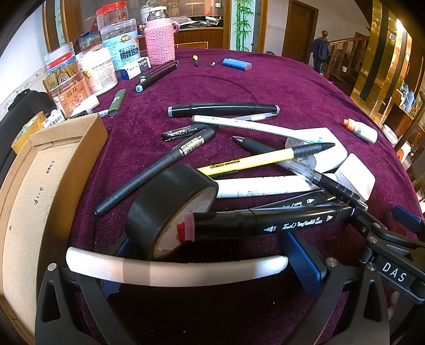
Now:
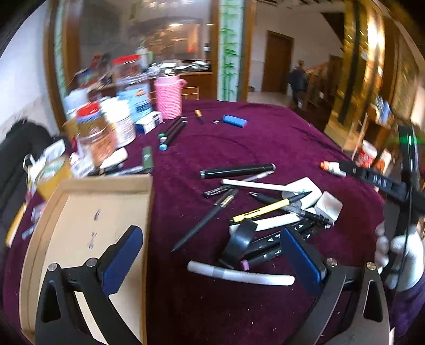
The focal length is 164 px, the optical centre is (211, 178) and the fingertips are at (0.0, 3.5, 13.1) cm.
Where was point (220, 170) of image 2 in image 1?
[195, 106]
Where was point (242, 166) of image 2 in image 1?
[230, 104]
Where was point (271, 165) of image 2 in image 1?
[274, 106]
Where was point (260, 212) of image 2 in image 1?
[239, 165]
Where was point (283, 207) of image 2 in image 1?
[284, 161]
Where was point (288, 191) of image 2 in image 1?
[296, 138]
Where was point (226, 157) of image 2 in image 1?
[212, 95]
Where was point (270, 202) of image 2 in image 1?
[262, 151]
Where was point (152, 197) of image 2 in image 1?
[97, 141]
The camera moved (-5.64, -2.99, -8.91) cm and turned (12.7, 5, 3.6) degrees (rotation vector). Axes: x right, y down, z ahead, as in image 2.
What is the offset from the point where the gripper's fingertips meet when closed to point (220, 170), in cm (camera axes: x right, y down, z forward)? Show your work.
Same point in image 1: (195, 106)
Lens distortion: small
With the camera's turn undone = (195, 106) rotated by (-12.7, -5, -3.6) degrees = (179, 147)
Disparity in x = 179 - 220 = -41 px
Pixels from centre = 179 - 211 = -32 px
Depth = (focal length * move right - pixels from centre * move ahead) / disparity = (164 * (-5.64) - (-32) * (-8.91)) / (-41) = (-924.96 - 285.12) / (-41) = -1210.08 / (-41) = 29.5 cm
Right of the camera = (x - centre x) * depth / focal length = (220 - 211) * 29.5 / 164 = 1.6 cm
Down from the camera = (y - centre y) * depth / focal length = (170 - 178) * 29.5 / 164 = -1.4 cm
From the fingertips = (right, down, depth) - fingertips = (1.6, -1.4, 29.5) - (0.0, 3.5, 13.1) = (1.6, -4.9, 16.4) cm
Between the fingers? no
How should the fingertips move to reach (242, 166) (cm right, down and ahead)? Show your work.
Same point in image 1: (230, 104)
Lens distortion: small
With the camera's turn undone = (230, 104) rotated by (-12.7, -5, -3.6) degrees = (212, 144)
Disparity in x = 212 - 242 = -30 px
Pixels from centre = 212 - 211 = 1 px
Depth = (focal length * move right - pixels from centre * move ahead) / disparity = (164 * (-5.64) - 1 * (-8.91)) / (-30) = (-924.96 - (-8.91)) / (-30) = -916.05 / (-30) = 30.5 cm
Right of the camera = (x - centre x) * depth / focal length = (242 - 211) * 30.5 / 164 = 5.8 cm
Down from the camera = (y - centre y) * depth / focal length = (166 - 178) * 30.5 / 164 = -2.2 cm
From the fingertips = (right, down, depth) - fingertips = (5.8, -2.2, 30.5) - (0.0, 3.5, 13.1) = (5.8, -5.7, 17.4) cm
Between the fingers? no
